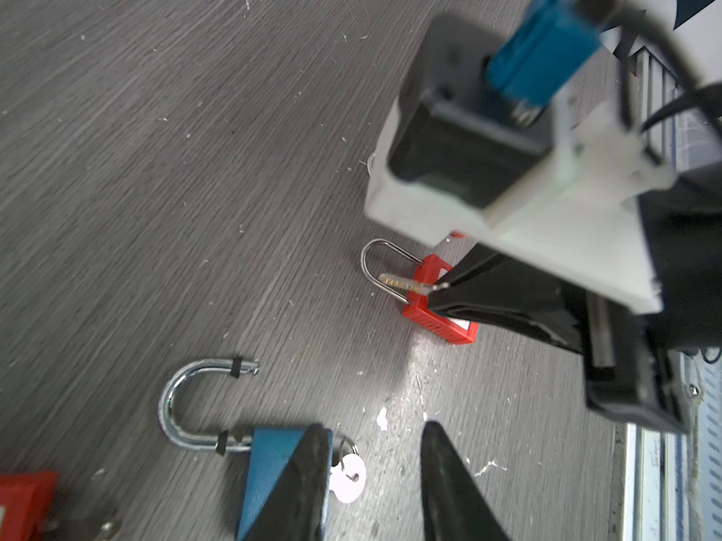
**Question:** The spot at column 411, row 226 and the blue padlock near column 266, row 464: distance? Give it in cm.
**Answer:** roughly 12.5 cm

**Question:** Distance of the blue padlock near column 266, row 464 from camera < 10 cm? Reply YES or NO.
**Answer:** NO

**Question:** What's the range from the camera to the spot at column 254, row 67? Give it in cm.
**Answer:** roughly 22.1 cm

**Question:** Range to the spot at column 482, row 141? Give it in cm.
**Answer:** roughly 6.9 cm

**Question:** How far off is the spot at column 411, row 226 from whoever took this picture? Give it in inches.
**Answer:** roughly 3.9 in

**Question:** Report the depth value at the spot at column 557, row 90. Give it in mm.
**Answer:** roughly 66 mm

